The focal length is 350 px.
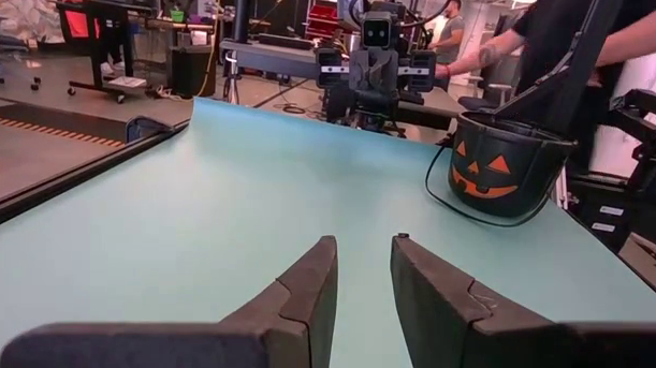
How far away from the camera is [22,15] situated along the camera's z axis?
3.610 m

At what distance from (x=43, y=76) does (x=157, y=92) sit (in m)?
1.289

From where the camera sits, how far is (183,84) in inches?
148.29

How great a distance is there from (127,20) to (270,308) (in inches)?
177.00

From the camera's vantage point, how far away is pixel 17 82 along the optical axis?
3595 mm

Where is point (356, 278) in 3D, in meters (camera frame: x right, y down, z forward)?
(0.030, 0.096, 0.352)

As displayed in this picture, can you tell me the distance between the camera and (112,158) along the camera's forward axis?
50.0 centimetres

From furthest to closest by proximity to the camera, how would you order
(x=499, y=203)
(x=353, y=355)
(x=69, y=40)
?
1. (x=69, y=40)
2. (x=499, y=203)
3. (x=353, y=355)

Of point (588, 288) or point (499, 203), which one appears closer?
point (588, 288)

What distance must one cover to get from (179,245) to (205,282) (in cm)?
6.7

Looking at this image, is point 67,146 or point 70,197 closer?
point 70,197

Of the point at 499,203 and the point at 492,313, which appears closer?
the point at 492,313

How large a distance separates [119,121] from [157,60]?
4.622ft

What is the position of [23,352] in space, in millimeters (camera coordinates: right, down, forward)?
(-31, 17, 36)

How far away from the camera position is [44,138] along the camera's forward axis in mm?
2524

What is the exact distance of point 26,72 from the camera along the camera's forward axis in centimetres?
384.4

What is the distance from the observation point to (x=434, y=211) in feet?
1.717

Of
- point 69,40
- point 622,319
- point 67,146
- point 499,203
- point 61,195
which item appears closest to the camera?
point 622,319

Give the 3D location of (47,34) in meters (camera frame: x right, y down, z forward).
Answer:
(-3.059, -1.629, 3.840)

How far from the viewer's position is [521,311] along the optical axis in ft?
0.200

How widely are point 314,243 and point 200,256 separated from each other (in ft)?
0.407

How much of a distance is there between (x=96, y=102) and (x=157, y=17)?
3.982 feet

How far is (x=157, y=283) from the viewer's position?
30.4 centimetres
